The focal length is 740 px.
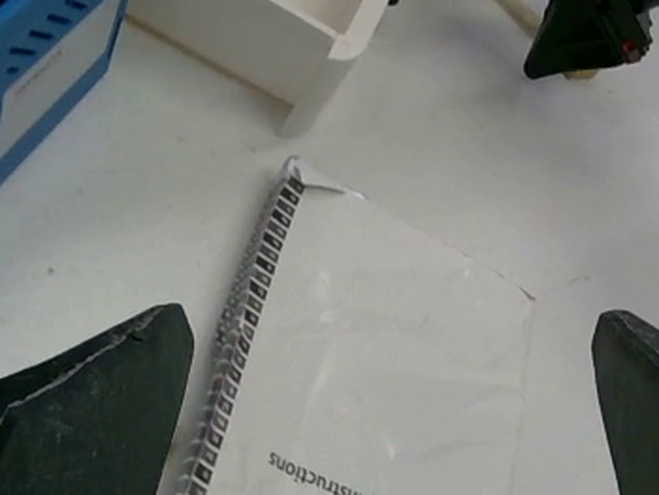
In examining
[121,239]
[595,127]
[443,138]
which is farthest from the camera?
[595,127]

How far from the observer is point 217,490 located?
32.2 cm

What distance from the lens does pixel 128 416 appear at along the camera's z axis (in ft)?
0.411

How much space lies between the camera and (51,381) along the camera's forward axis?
0.106 m

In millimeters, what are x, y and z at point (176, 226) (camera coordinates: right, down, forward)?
(-78, -11, 392)

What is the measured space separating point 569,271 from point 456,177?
10.2 centimetres

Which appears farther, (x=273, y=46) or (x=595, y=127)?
(x=595, y=127)

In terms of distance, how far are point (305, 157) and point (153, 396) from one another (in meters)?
0.320

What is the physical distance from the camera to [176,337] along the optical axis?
0.492 feet

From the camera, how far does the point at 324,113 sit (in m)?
0.467

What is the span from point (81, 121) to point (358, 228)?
156mm

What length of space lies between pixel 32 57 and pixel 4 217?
0.301ft

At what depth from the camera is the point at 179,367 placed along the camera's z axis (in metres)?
0.153

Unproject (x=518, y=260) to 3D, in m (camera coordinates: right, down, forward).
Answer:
(0.126, 0.009, 0.481)

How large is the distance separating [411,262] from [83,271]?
179mm

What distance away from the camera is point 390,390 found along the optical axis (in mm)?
398

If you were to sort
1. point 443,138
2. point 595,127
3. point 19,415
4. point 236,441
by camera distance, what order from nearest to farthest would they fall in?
1. point 19,415
2. point 236,441
3. point 443,138
4. point 595,127

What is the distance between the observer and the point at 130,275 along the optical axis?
371mm

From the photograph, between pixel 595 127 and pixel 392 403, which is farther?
pixel 595 127

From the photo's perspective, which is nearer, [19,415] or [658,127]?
[19,415]

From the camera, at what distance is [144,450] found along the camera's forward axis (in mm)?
132

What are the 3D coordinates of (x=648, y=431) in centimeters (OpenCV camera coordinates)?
(4.9, 2.9, 11.0)

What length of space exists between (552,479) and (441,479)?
0.076m
